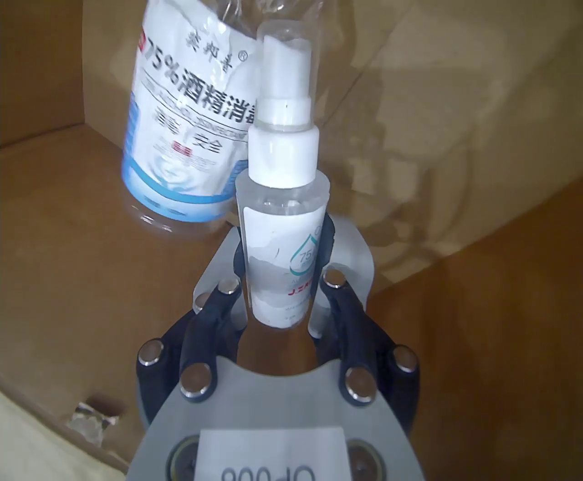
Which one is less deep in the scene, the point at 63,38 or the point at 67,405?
The point at 67,405
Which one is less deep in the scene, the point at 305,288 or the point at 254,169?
The point at 254,169
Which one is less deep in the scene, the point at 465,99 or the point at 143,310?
The point at 465,99
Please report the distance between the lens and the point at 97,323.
About 0.108 m
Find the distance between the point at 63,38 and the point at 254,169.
About 0.170 m
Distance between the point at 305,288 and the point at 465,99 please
About 0.120 m
